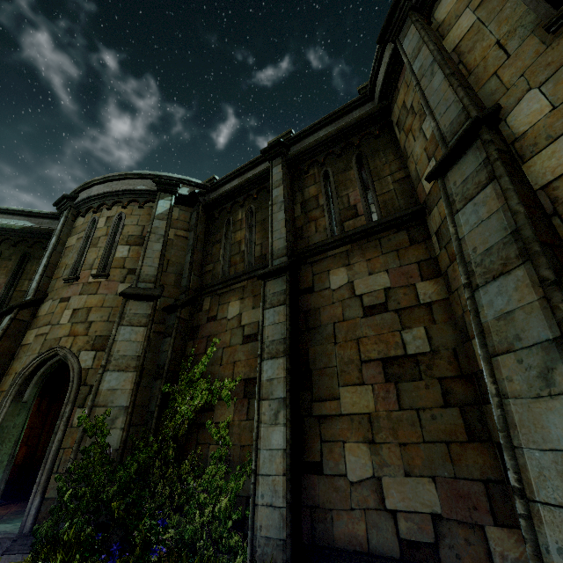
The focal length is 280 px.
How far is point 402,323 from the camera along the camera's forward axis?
16.7ft

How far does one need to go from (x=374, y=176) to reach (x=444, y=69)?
2.56m

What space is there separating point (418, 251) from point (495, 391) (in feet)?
10.9

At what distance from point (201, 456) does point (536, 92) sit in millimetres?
8180

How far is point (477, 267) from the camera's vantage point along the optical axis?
11.0 ft

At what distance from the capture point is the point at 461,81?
14.9ft

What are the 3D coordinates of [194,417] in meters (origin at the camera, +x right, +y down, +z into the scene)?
(-1.96, 3.07, 6.37)

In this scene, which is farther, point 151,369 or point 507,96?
point 151,369

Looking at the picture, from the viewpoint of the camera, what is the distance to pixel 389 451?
4.29 meters

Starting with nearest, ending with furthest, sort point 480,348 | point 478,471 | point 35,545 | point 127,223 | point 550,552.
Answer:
point 550,552, point 480,348, point 478,471, point 35,545, point 127,223

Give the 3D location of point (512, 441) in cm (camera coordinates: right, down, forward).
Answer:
(213, 147, 260)

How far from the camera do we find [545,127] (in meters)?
3.44

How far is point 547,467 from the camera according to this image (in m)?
2.29

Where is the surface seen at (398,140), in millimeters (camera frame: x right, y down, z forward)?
(2948, -3544, 7066)

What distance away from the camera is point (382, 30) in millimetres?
6305

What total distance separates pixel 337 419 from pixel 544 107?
530 cm

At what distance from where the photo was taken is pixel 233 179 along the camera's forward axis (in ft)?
34.2

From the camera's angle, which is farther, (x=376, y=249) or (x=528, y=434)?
(x=376, y=249)

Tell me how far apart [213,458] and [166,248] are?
6.44m

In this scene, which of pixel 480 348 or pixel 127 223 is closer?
pixel 480 348

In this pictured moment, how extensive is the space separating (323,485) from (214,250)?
7.24 meters

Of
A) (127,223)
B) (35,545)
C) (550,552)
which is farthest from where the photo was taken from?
(127,223)

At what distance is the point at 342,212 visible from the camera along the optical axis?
7.18 m
